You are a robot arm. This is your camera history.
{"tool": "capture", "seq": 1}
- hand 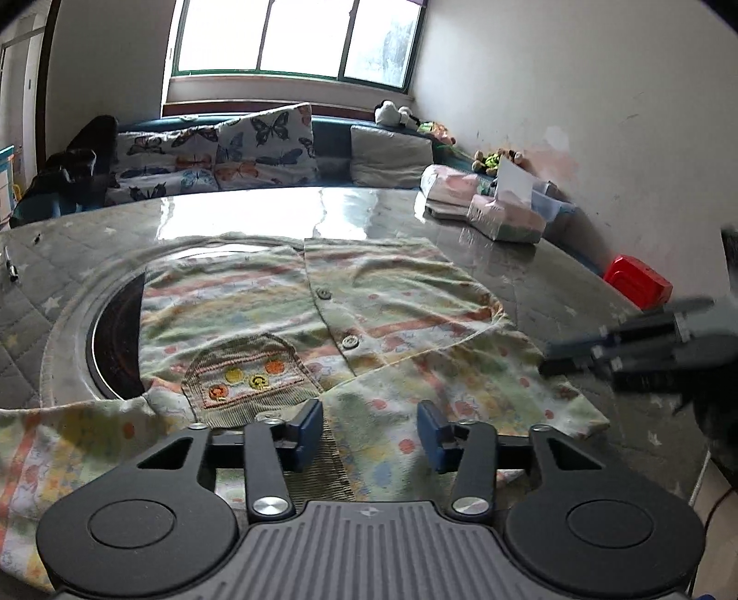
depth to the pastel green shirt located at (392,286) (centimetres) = 33.7
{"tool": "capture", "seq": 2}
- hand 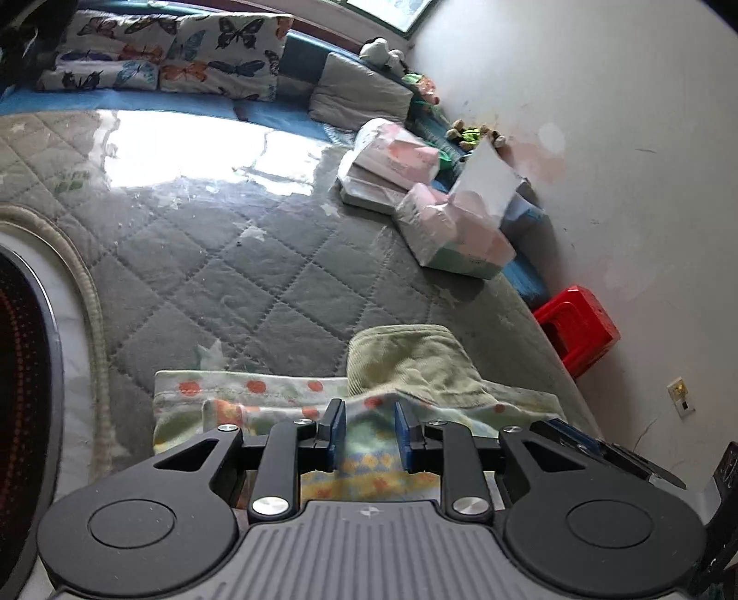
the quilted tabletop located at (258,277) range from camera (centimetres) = 22.5
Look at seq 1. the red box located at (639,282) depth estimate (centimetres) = 111.9
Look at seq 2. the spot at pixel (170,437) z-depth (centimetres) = 12.9
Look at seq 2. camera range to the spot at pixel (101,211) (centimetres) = 18.0
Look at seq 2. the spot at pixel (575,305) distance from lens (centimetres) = 116.9
